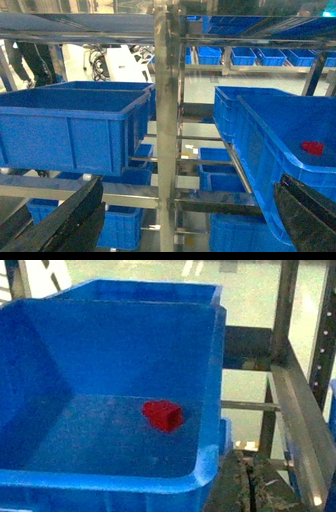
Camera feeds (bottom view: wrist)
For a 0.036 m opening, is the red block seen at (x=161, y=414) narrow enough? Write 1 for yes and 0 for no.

0

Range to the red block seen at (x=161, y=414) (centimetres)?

about 64.0 cm

